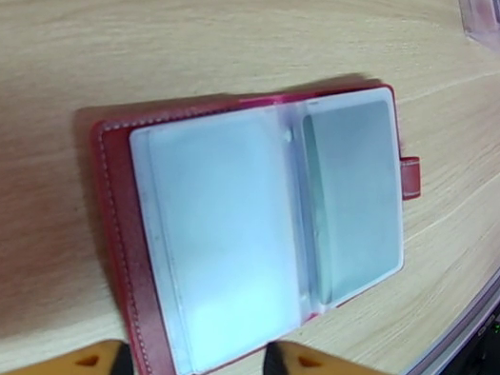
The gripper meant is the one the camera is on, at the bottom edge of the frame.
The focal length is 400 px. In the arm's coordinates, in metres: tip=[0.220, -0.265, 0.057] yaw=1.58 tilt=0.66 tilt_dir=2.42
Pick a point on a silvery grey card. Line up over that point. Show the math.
Silvery grey card: pixel (352, 198)
Spot straight below the gripper: (136, 303)
Offset right in the picture ≈ 0.096 m
Offset up in the picture ≈ 0.031 m
Picture right, in the arm's axes = (cos(yaw), sin(yaw)) = (cos(1.58), sin(1.58)) = (-0.009, 1.000)
Picture up, in the arm's axes = (-sin(yaw), cos(yaw)) = (-1.000, -0.009)
Move = offset right * picture right + offset up * picture up = 0.096 * (-0.009, 1.000) + 0.031 * (-1.000, -0.009) = (-0.032, 0.096) m
Goal = tip + move = (0.220, -0.265) + (-0.032, 0.096) = (0.188, -0.169) m
Length of the move = sqrt((-0.032)^2 + 0.096^2) = 0.101 m
Lined up already (within 0.02 m)? 0.101 >= 0.02, so no
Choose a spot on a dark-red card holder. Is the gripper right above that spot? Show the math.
Dark-red card holder: pixel (116, 245)
Spot straight below the gripper: (136, 303)
Offset right in the picture ≈ -0.007 m
Offset up in the picture ≈ 0.020 m
Picture right, in the arm's axes = (cos(yaw), sin(yaw)) = (cos(1.58), sin(1.58)) = (-0.009, 1.000)
Picture up, in the arm's axes = (-sin(yaw), cos(yaw)) = (-1.000, -0.009)
Move = offset right * picture right + offset up * picture up = -0.007 * (-0.009, 1.000) + 0.020 * (-1.000, -0.009) = (-0.020, -0.007) m
Goal = tip + move = (0.220, -0.265) + (-0.020, -0.007) = (0.200, -0.272) m
Length of the move = sqrt((-0.020)^2 + (-0.007)^2) = 0.021 m
Lined up (within 0.02 m)? 0.021 >= 0.02, so no
